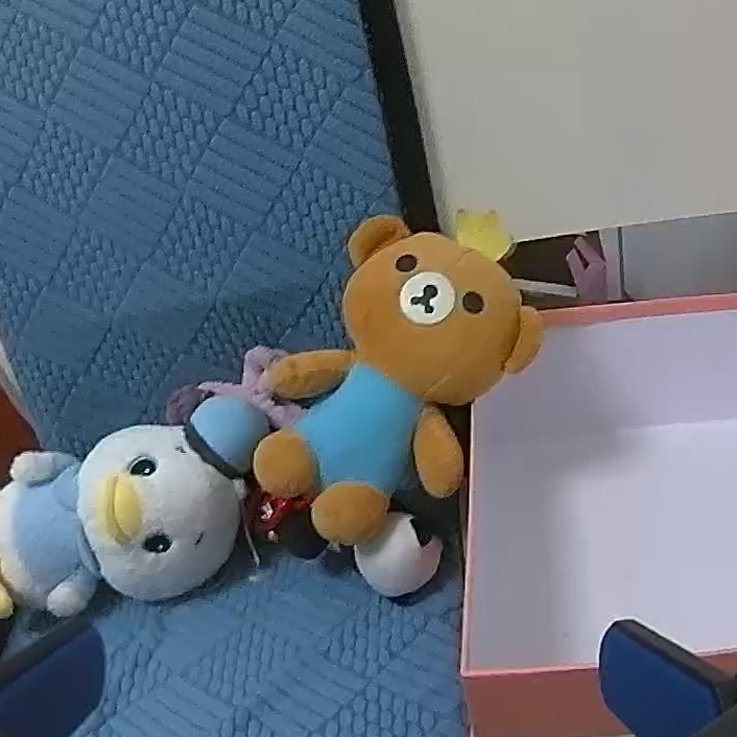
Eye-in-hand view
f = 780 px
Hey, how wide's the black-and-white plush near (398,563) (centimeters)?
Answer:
Approximately 5.0 cm.
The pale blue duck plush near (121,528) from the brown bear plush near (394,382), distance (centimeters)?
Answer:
Around 20.3 cm.
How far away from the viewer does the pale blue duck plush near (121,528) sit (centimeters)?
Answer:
49.1 cm.
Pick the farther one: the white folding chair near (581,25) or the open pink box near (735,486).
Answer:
It's the open pink box.
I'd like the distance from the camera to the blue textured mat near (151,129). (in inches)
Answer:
It's 19.0 in away.
